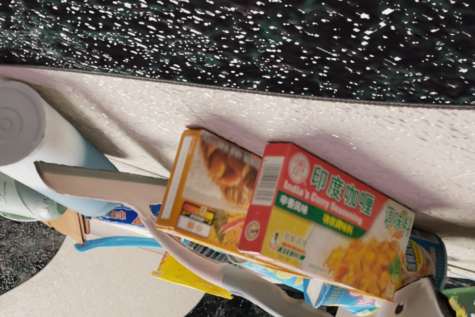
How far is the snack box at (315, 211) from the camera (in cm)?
45.7
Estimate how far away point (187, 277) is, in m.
0.980
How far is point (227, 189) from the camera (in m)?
0.467
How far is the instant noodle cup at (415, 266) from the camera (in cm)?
56.3
